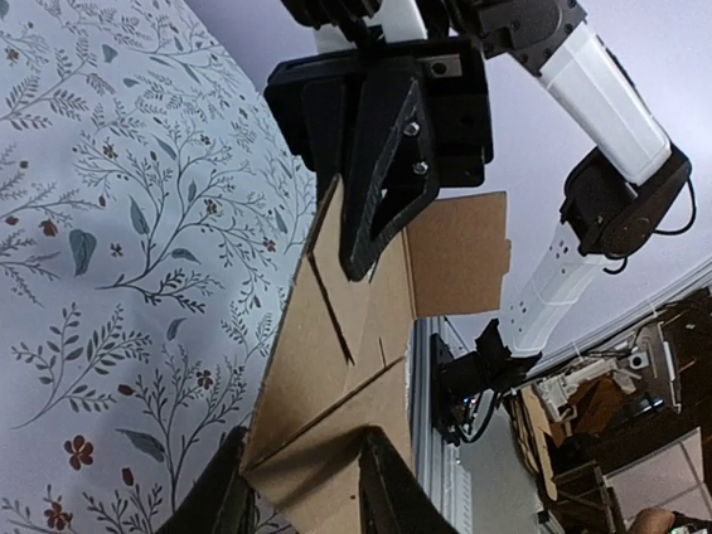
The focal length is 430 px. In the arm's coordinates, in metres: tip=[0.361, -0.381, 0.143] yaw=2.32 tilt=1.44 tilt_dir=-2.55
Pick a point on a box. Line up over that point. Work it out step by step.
Box: at (333, 382)
Spot straight below the gripper: (308, 446)
Offset right in the image ≈ 0.017 m
Offset up in the image ≈ 0.028 m
Image right, in the arm's axes = (cos(yaw), sin(yaw)) = (cos(2.32), sin(2.32)) = (-0.681, 0.732)
Image up, in the arm's axes = (-sin(yaw), cos(yaw)) = (-0.732, -0.681)
Move = offset right · image right + offset up · image up = 0.017 · (-0.681, 0.732) + 0.028 · (-0.732, -0.681) = (-0.032, -0.007) m
New position = tip + move = (0.361, -0.381) + (-0.032, -0.007) = (0.329, -0.388) m
Length of the move = √((-0.032)² + (-0.007)²) = 0.033 m
Lined up already (within 0.02 m)? 0.033 ≥ 0.02, so no
